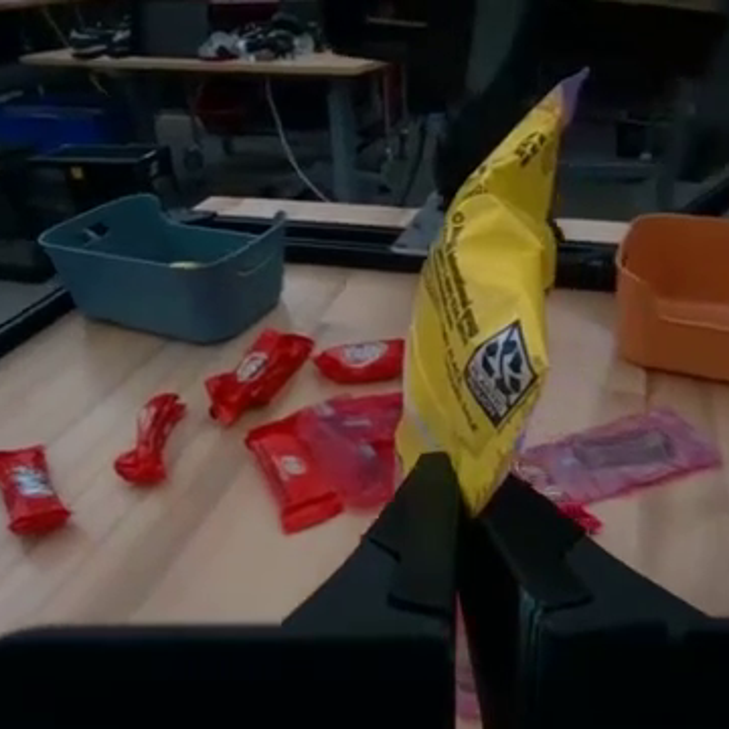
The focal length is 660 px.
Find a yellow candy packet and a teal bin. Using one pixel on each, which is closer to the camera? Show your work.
Yellow candy packet: pixel (474, 343), depth ≈ 8.7 cm
Teal bin: pixel (191, 292), depth ≈ 52.5 cm
Comparison: 8.7 < 52.5
Answer: yellow candy packet
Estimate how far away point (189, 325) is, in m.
0.547
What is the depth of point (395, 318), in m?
0.586
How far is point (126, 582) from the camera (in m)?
0.354
